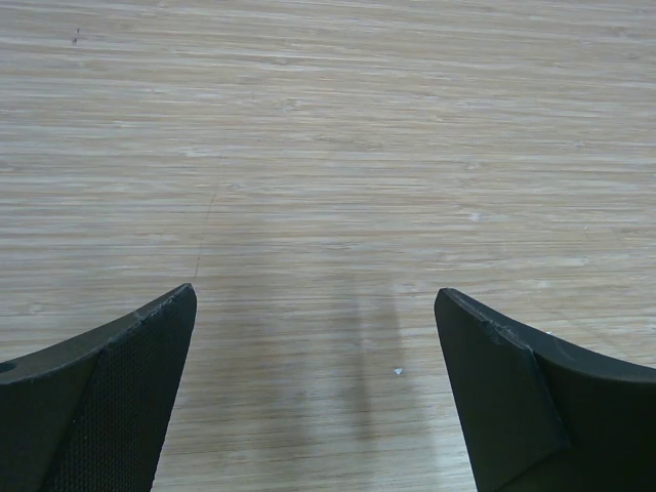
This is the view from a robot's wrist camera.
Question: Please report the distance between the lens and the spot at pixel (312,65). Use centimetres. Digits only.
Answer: 25.5

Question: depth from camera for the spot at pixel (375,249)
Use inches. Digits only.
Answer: 8.2

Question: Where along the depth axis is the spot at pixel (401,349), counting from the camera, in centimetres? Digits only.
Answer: 19.1

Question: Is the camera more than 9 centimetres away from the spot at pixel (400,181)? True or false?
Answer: true

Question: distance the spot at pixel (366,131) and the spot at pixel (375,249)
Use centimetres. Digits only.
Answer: 7.6

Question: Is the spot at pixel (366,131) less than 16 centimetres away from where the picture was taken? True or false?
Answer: false

